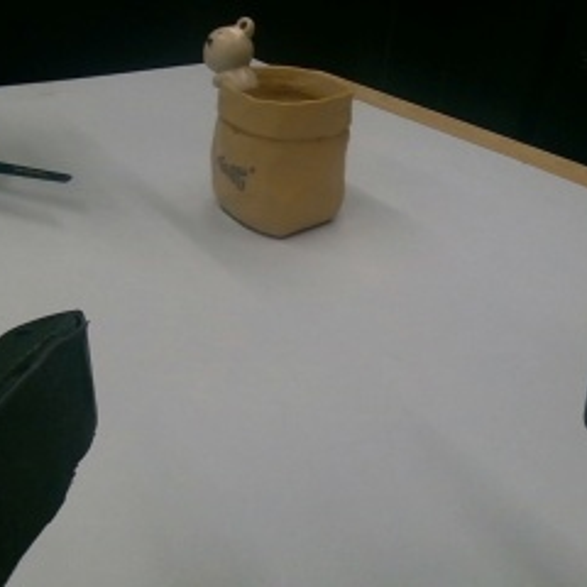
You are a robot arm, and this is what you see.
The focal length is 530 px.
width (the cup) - 7.4 cm.
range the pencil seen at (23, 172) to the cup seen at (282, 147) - 17.3 cm.
